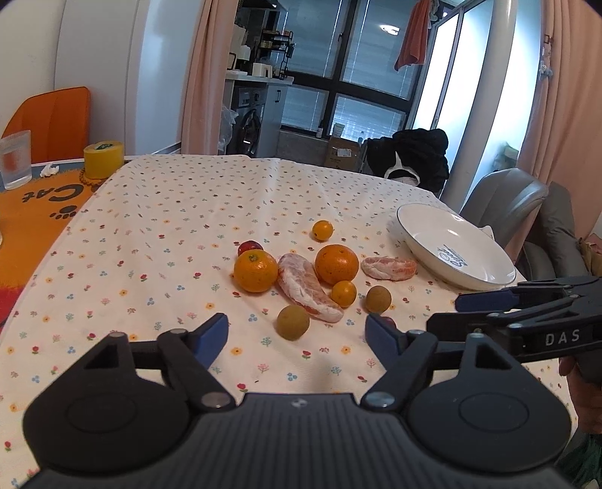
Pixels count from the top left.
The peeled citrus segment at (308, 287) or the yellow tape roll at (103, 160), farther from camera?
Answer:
the yellow tape roll
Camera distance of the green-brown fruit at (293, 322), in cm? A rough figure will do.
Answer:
21 cm
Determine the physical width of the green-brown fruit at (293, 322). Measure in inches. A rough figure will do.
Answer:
1 in
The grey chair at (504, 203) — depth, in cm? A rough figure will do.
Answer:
100 cm
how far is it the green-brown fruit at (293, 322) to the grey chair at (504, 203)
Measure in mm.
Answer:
1252 mm
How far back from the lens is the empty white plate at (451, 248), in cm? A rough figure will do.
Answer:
41 cm
